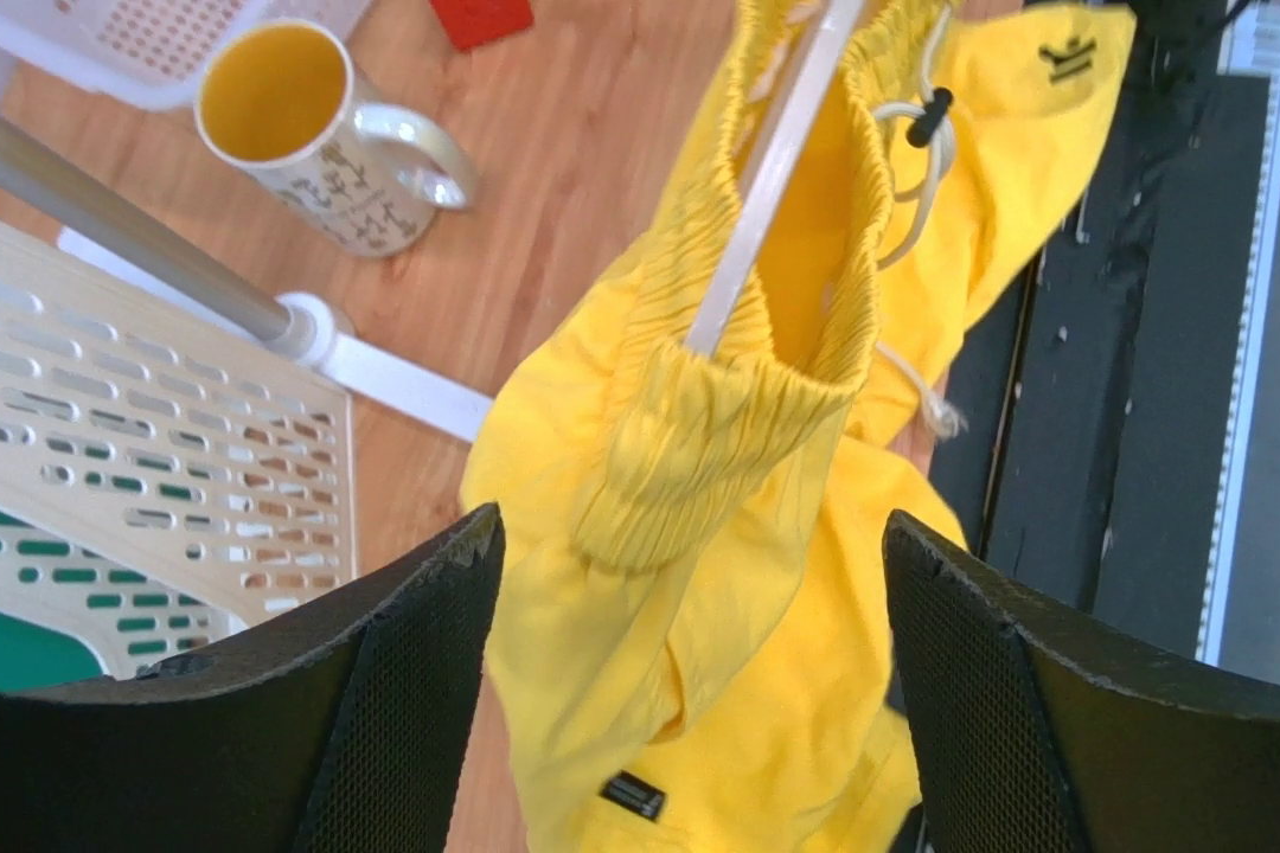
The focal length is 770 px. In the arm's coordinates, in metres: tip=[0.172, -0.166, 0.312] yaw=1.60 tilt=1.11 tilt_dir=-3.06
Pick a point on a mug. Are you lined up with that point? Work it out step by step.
Mug: pixel (351, 158)
Spot straight below the gripper: (759, 586)
Error right in the image: about -0.213 m
Error up in the image: about 0.222 m
Image right, in the arm's axes = (cos(yaw), sin(yaw)) = (cos(1.60), sin(1.60)) = (-0.029, 1.000)
Image up, in the arm's axes = (-sin(yaw), cos(yaw)) = (-1.000, -0.029)
Move = error right * image right + error up * image up = -0.213 * (-0.029, 1.000) + 0.222 * (-1.000, -0.029) = (-0.216, -0.219) m
Goal = tip + move = (0.172, -0.166) + (-0.216, -0.219) = (-0.044, -0.385) m
Distance to move = sqrt((-0.216)^2 + (-0.219)^2) = 0.308 m
Lined up (within 0.02 m)? 0.308 >= 0.02, so no
